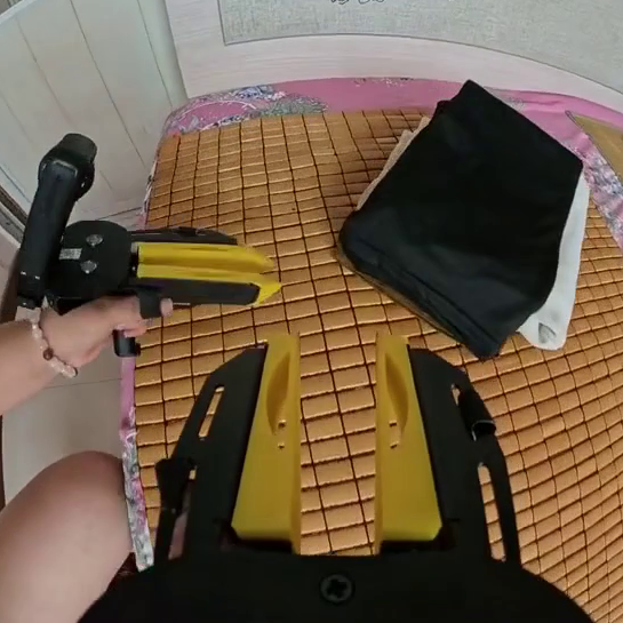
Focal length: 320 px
What's nearer the camera in this picture, point x=584, y=289 or point x=225, y=493?
point x=225, y=493
Would you say point x=501, y=106 or point x=622, y=405 is farther from the camera?
point x=501, y=106
Verify: point x=340, y=570 has smaller depth from the camera than point x=561, y=101.
yep
